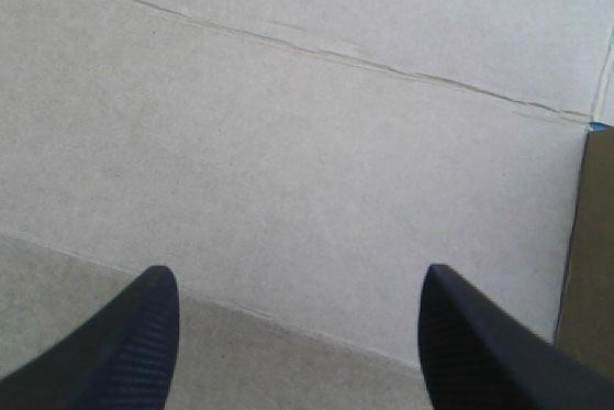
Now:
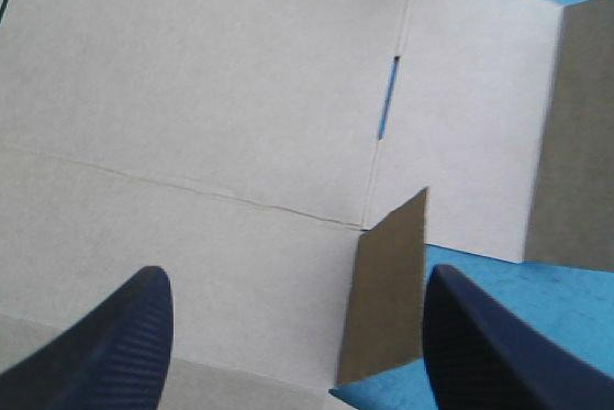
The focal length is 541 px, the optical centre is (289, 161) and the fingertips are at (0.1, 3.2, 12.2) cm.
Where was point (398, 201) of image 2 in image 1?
out of view
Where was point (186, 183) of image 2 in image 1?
[278, 30]
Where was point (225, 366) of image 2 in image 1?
[348, 343]
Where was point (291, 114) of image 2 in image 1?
out of view
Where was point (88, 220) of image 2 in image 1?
[121, 85]
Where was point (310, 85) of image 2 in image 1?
out of view
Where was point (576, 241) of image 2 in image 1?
out of view
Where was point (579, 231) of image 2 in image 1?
out of view
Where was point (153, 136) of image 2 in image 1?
out of view
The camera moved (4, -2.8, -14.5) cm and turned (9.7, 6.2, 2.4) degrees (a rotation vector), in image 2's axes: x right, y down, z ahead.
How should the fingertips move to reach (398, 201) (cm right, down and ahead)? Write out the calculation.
In image 1: out of view, so can't triangulate
Depth by eye ≈ 36.0 cm
Right of the camera = (x - centre x) · depth / focal length = (398 - 289) · 36.0 / 541 = 7.3 cm
Down from the camera = (y - centre y) · depth / focal length = (201 - 161) · 36.0 / 541 = 2.7 cm
Offset = (right, down, depth) - fingertips = (7.3, 2.7, 36.0) - (0.1, 3.2, 12.2) = (7.2, -0.5, 23.8) cm
Between the fingers? no
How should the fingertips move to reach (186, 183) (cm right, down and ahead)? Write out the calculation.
In image 1: (278, 30)
Lens distortion: small
Corrected for the turn = (278, 30) rotated by (-9.7, -6.2, -2.4) degrees = (216, 125)
Disparity in y = 125 - 183 = -58 px
Pixels from centre = 125 - 161 = -36 px
Depth = (focal length · move down - pixels from centre · move ahead) / disparity = (541 · (-2.8) - (-36) · (-14.5)) / (-58) = (-1514.8 - 522) / (-58) = -2036.8 / (-58) = 35.1 cm
Right of the camera = (x - centre x) · depth / focal length = (186 - 289) · 35.1 / 541 = -6.7 cm
Down from the camera = (y - centre y) · depth / focal length = (183 - 161) · 35.1 / 541 = 1.4 cm
Offset = (right, down, depth) - fingertips = (-6.7, 1.4, 35.1) - (0.1, 3.2, 12.2) = (-6.8, -1.8, 22.9) cm
Between the fingers? no
